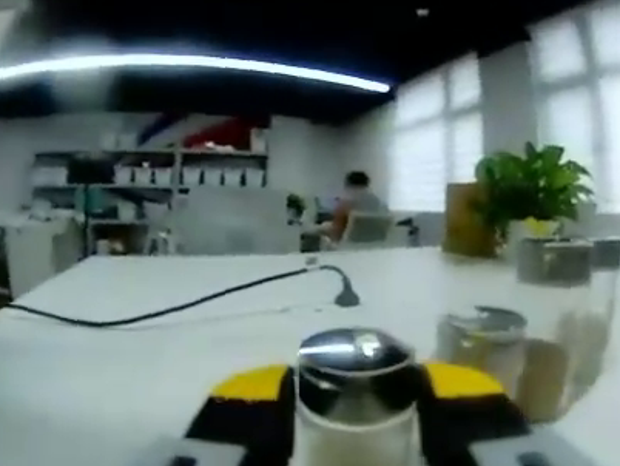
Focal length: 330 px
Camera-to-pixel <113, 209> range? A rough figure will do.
about 4.5 meters
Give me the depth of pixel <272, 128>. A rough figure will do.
about 5.3 meters
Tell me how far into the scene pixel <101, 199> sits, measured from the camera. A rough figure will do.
about 3.1 meters
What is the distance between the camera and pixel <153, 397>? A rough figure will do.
about 0.2 meters
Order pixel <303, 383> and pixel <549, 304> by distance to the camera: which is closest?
pixel <303, 383>
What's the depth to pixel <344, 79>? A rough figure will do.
about 3.7 meters
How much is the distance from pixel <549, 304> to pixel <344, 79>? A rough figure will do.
about 4.1 meters
